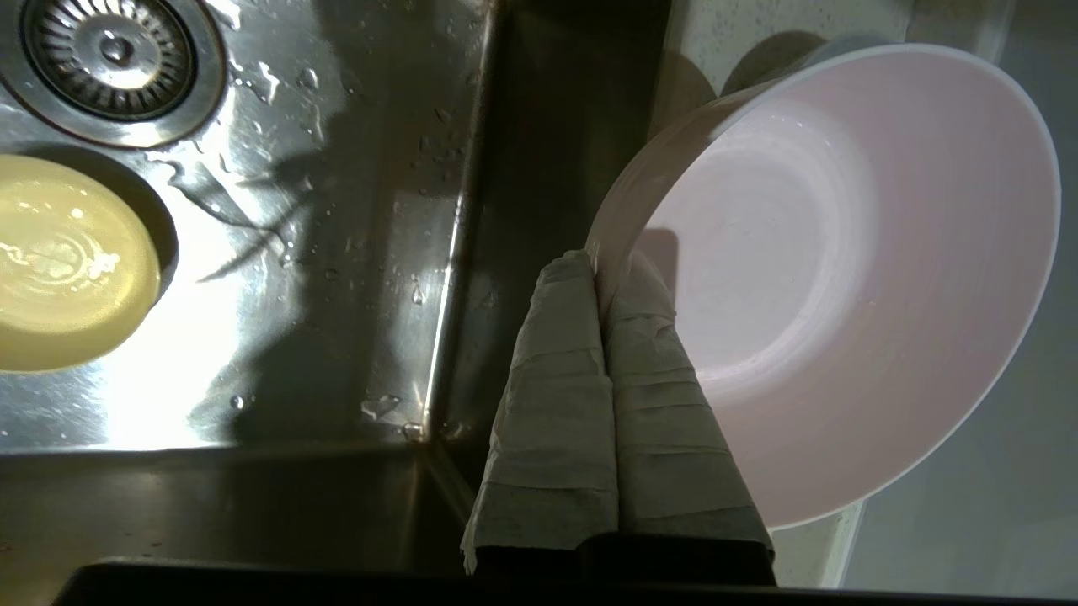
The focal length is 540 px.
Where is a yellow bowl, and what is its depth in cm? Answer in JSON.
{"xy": [58, 266], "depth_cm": 34.3}
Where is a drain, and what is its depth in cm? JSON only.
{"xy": [110, 62], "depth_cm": 33.6}
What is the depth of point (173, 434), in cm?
39.5
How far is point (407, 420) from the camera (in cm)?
46.1
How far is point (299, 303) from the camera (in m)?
0.41
